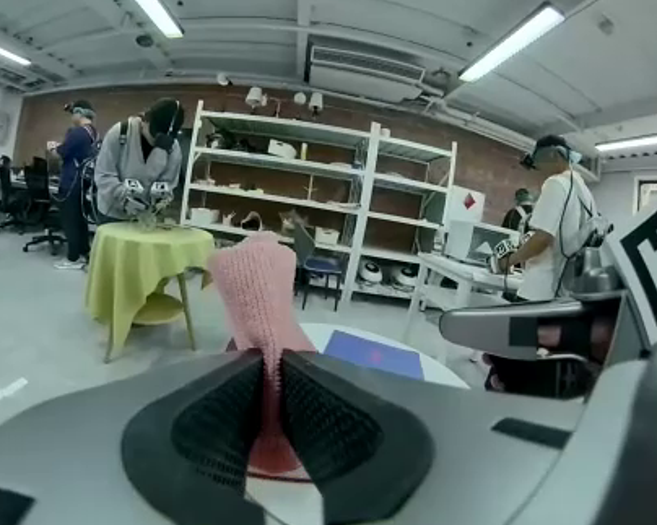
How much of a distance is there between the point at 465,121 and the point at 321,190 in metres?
2.209

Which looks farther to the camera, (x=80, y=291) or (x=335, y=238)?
(x=335, y=238)

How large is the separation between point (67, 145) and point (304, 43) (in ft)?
8.348

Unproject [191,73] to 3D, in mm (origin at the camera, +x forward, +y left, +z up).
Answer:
(2416, 1774, 2602)

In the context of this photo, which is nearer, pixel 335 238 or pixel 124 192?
pixel 124 192

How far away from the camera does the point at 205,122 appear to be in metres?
2.484

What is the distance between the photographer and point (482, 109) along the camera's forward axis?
9.872 feet

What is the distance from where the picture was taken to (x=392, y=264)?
3.176 m

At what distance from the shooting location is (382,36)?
6.245 feet

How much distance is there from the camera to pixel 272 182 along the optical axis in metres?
2.929

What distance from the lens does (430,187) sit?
2664mm

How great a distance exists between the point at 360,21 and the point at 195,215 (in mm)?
2651

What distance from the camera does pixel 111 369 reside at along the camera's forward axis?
35.51 inches

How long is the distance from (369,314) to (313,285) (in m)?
0.681

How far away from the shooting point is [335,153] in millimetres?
2986

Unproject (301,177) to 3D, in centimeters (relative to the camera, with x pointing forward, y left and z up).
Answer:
(298.1, 31.4, 106.5)

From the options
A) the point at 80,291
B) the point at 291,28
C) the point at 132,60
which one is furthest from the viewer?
the point at 132,60

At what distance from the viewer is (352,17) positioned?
1.703m

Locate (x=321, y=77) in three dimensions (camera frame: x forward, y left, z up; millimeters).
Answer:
(2426, -14, 2148)

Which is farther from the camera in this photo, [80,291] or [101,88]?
[101,88]

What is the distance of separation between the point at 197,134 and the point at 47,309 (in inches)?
89.14

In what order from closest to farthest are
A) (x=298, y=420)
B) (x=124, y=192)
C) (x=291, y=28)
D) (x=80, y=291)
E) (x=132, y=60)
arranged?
(x=298, y=420)
(x=124, y=192)
(x=80, y=291)
(x=291, y=28)
(x=132, y=60)

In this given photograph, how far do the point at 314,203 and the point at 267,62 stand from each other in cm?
206.1
